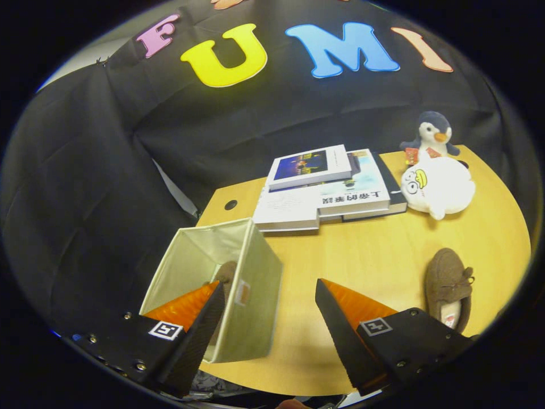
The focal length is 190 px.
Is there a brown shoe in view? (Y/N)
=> Y
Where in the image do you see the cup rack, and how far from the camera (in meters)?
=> I can't answer that: there isn't a cup rack in the photo.
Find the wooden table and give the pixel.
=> (384, 255)
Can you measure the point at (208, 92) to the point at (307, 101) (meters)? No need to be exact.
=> 0.39 m
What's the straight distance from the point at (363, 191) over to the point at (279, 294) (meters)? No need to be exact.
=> 0.32 m
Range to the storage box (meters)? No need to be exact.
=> 0.26 m
